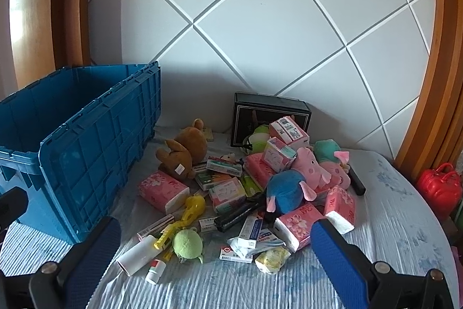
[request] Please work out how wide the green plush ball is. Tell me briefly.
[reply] Something like 64 mm.
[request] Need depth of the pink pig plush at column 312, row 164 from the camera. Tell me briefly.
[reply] Somewhere near 560 mm.
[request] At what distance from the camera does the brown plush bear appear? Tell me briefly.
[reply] 648 mm, roughly.
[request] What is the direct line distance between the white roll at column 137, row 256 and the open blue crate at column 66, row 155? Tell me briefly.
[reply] Best guess: 247 mm.
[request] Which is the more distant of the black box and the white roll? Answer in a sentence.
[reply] That would be the black box.
